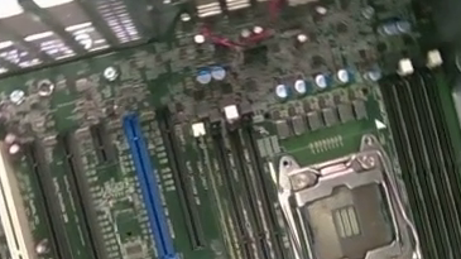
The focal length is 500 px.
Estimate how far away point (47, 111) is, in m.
0.311
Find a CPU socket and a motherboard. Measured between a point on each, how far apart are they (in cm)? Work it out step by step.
CPU socket: at (354, 234), depth: about 32.7 cm
Motherboard: at (255, 164), depth: about 31.8 cm
Offset across the image: about 7.9 cm
Depth offset = 32.7 - 31.8 = 0.9 cm
Straight-line distance = sqrt(offset across the image^2 + depth offset^2) = sqrt(7.9^2 + 0.9^2) = 8.0 cm
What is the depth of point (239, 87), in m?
0.323
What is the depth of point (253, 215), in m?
0.317
